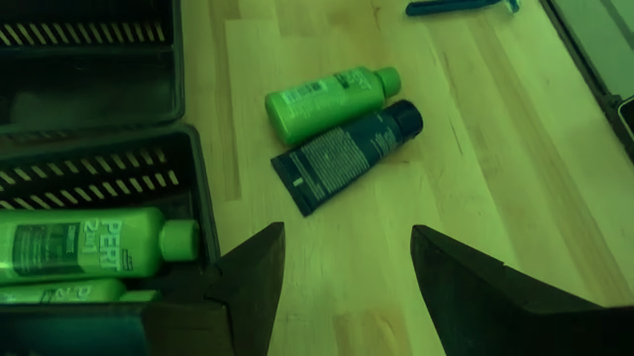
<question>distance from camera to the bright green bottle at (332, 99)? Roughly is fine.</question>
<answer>about 9 in</answer>
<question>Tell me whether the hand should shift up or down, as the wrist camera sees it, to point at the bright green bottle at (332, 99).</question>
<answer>up</answer>
